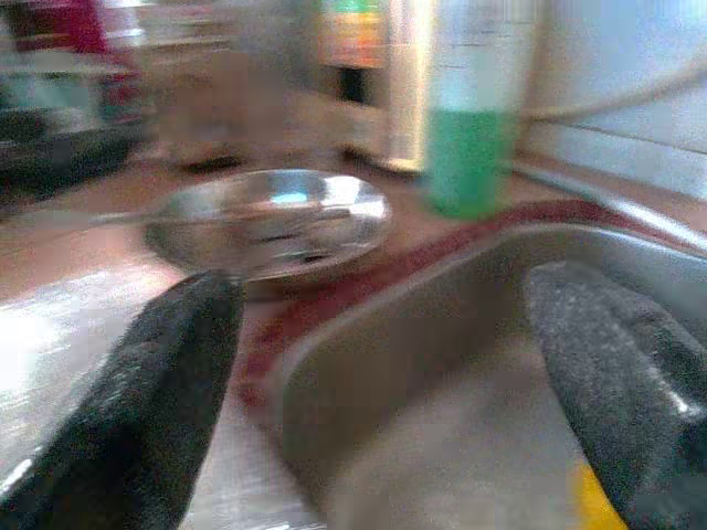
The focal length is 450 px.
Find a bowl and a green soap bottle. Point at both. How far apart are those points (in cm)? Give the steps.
Bowl: at (270, 221), depth ≈ 33.6 cm
Green soap bottle: at (470, 145), depth ≈ 30.9 cm
Offset in the image plane ≈ 15.3 cm
Depth offset = 33.6 − 30.9 = 2.7 cm
Straight-line distance = √(offset in the image plane² + depth offset²) = √(15.3² + 2.7²) = 15.5 cm
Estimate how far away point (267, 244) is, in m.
0.321
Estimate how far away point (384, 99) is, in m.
0.367
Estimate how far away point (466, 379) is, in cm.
37.4
